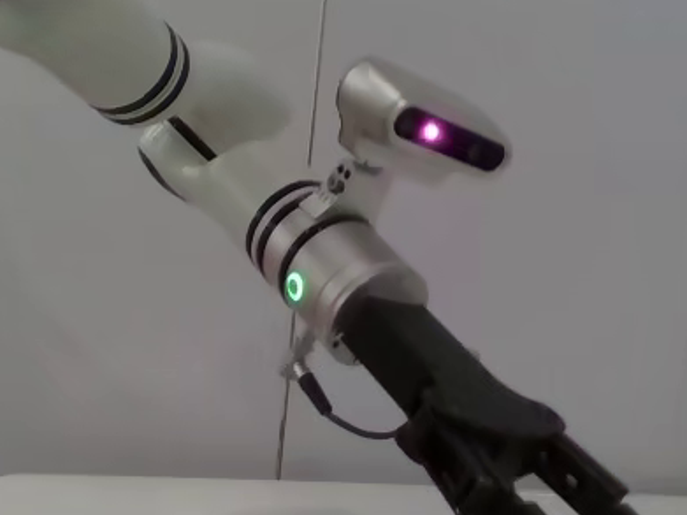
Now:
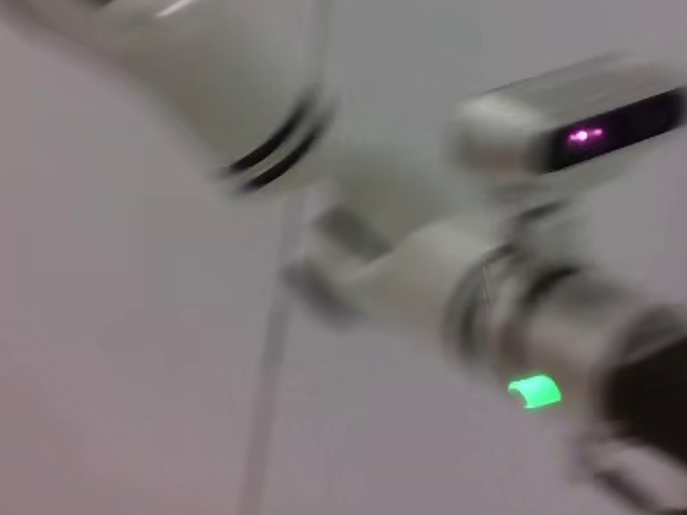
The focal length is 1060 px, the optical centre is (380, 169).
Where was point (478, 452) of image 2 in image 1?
[516, 350]
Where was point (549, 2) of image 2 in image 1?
out of view
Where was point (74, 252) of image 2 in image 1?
[113, 158]
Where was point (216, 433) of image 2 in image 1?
[257, 331]
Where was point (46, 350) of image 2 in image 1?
[91, 253]
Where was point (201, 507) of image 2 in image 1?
[244, 401]
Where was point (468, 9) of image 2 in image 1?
out of view
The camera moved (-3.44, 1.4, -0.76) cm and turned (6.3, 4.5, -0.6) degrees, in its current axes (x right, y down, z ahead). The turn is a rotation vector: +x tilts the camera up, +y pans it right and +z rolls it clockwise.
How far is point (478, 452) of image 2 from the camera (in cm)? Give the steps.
Match in image 1: (516, 350)
Lens distortion: small
Corrected for the turn = (516, 350) rotated by (-6.3, -4.5, 0.6) degrees = (432, 472)
Parallax in x = 432 - 478 = -46 px
Pixels from centre = 432 - 380 = 52 px
Depth = (focal length * move right - pixels from centre * move ahead) / parallax = (1060 * (-3.44) - 52 * (-0.76)) / (-46) = (-3646.4 - (-39.52)) / (-46) = -3606.88 / (-46) = 78.4 cm
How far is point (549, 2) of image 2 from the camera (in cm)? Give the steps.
Match in image 1: out of view, so can't triangulate
Depth by eye: about 81.7 cm
